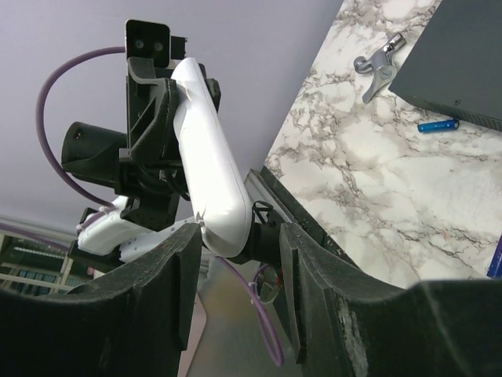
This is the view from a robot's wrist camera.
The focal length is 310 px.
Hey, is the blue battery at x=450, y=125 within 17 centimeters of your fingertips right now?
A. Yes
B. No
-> B.
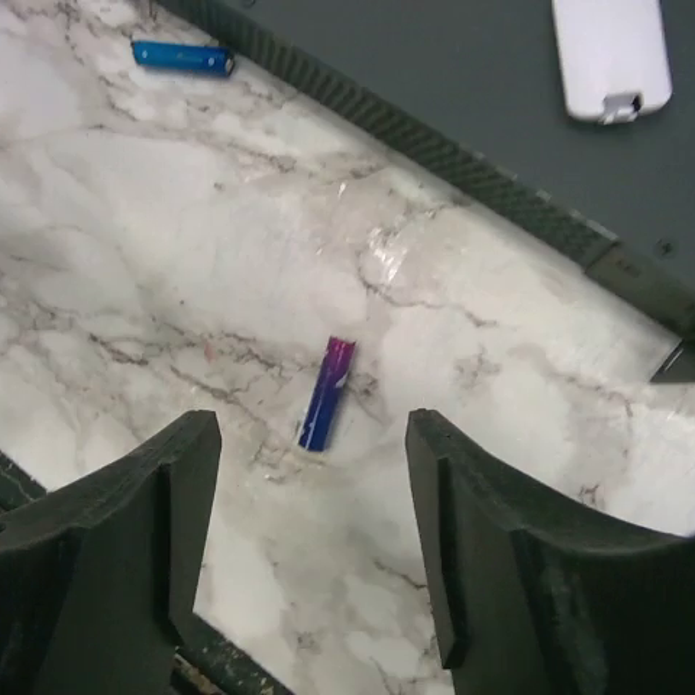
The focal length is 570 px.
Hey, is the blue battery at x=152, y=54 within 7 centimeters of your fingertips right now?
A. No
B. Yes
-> A.
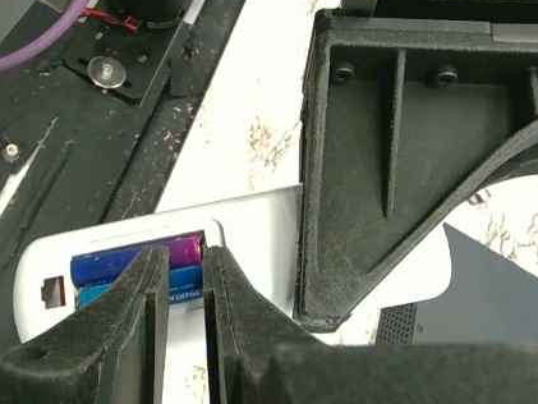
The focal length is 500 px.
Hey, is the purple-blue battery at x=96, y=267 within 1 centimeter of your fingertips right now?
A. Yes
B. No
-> B.
